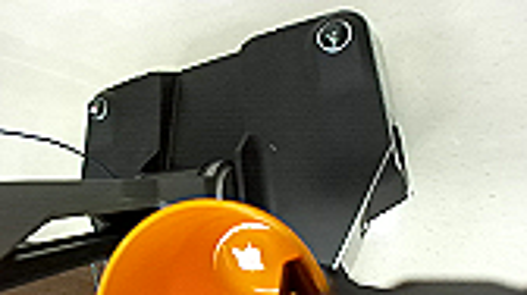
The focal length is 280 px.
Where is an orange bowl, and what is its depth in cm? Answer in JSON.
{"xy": [208, 255], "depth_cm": 16.4}
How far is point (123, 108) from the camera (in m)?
0.628
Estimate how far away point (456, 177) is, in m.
0.619
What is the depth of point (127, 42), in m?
0.964
